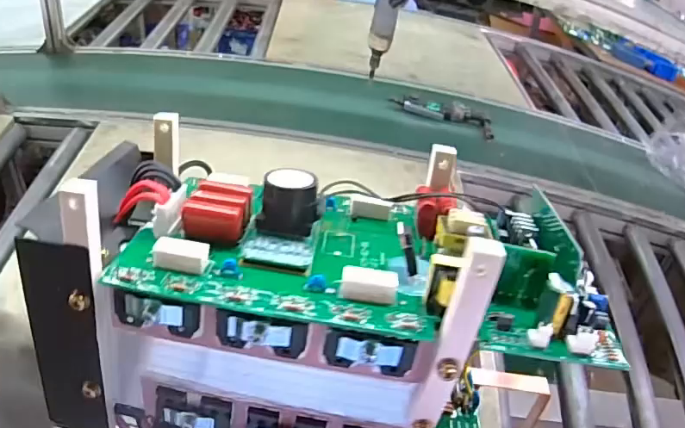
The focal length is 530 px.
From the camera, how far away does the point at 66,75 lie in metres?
1.158

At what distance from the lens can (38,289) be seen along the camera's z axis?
7.96 inches

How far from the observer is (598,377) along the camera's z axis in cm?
157.3

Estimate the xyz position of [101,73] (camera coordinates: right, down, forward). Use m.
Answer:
(-0.567, -0.359, 1.172)

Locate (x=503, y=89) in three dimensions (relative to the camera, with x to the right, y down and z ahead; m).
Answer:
(0.476, -0.351, 1.440)

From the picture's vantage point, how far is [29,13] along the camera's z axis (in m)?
1.218

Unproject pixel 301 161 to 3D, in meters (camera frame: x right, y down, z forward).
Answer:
(-0.069, -0.089, 0.907)

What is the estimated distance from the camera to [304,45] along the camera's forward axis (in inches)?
54.75

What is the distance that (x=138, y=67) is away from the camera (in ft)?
3.970

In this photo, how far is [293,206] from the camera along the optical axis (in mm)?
239

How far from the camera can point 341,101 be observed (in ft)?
3.795

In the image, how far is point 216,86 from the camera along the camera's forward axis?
1.158m

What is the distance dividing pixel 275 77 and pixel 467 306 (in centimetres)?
109.5
